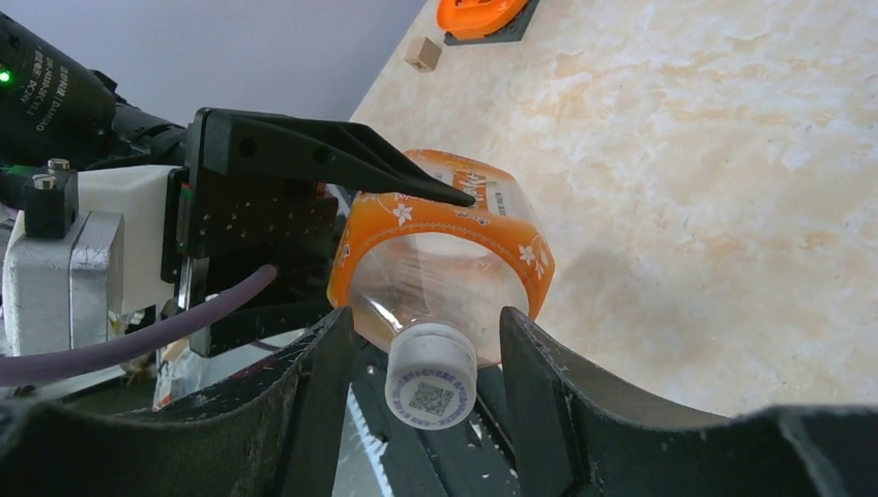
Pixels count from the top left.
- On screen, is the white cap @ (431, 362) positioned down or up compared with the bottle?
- Down
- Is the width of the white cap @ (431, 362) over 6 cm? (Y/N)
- N
